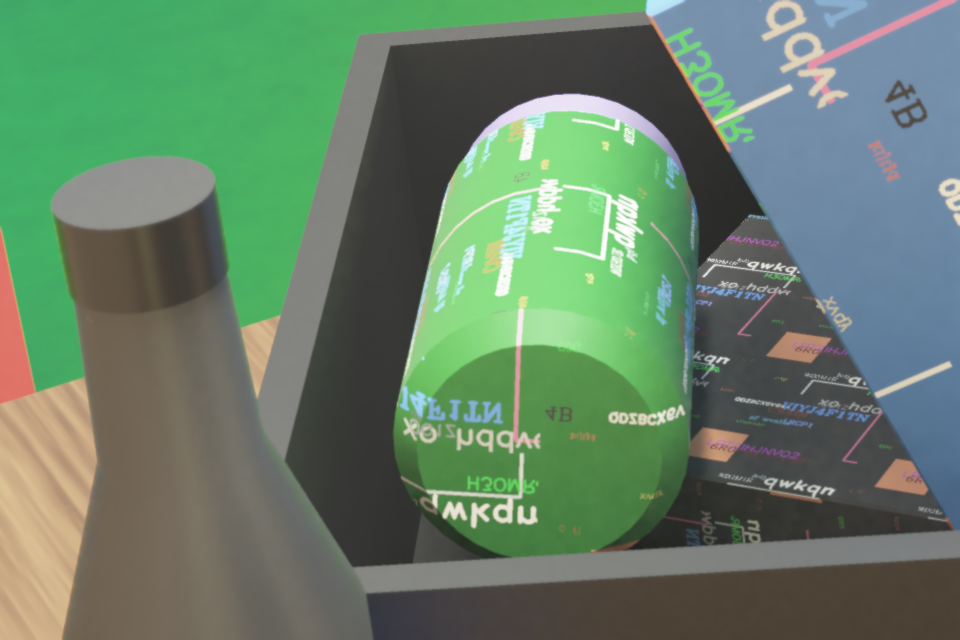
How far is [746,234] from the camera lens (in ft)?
2.919

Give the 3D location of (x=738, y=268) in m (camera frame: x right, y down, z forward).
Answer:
(0.070, -0.014, 0.872)

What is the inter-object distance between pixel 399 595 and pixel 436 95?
0.291m

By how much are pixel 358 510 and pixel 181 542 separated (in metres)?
0.216

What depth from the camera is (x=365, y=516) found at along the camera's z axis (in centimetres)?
81.6

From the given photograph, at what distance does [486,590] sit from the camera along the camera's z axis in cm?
65.7

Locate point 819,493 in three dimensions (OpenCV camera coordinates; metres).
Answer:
(0.081, 0.041, 0.764)

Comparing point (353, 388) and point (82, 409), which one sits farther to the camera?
point (82, 409)

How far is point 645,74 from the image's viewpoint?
0.915m

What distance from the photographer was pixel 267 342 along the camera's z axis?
102.5 cm

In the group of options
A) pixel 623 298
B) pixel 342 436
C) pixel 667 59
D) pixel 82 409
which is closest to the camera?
pixel 623 298

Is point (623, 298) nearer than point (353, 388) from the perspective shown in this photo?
Yes

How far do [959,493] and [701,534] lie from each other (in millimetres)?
95

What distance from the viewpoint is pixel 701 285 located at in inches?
34.09

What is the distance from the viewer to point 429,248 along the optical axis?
0.947 m

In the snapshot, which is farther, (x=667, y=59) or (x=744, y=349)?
(x=667, y=59)

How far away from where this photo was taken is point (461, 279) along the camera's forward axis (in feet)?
2.451

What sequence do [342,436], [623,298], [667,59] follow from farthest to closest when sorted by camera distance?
[667,59] → [342,436] → [623,298]

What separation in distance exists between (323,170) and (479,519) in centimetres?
14.7

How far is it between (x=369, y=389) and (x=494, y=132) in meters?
0.075

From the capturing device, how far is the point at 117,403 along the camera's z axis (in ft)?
1.921

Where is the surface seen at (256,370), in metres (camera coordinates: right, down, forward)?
(-0.070, 0.016, 1.009)

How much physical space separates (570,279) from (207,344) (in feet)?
0.543
